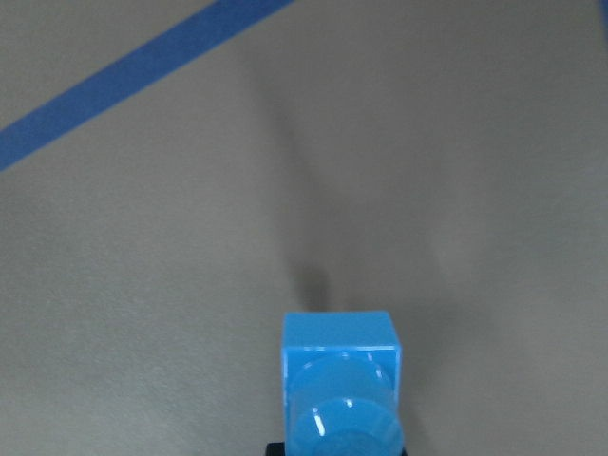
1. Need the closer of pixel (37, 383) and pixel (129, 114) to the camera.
Looking at pixel (37, 383) and pixel (129, 114), what sits nearer the lens is pixel (129, 114).
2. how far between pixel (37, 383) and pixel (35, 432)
The distance from pixel (37, 383) to pixel (35, 432) is 2.4 cm.
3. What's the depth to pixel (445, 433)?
The z-distance from the camera to pixel (445, 433) is 17.6 cm.
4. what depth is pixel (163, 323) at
The distance between the camera and pixel (163, 323) comes out to 16.0 cm.
